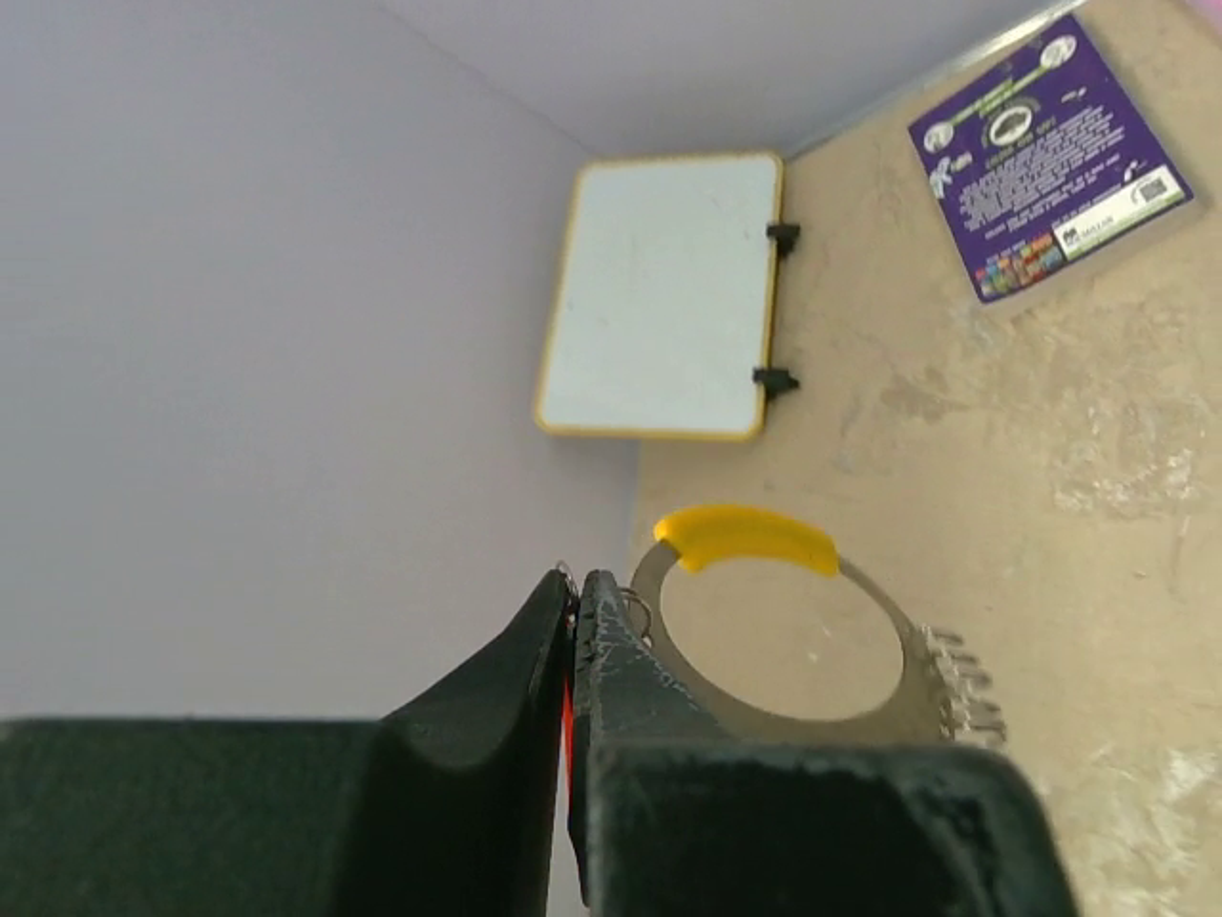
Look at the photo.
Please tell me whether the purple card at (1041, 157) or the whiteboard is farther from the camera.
whiteboard
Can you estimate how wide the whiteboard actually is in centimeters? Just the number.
21.0
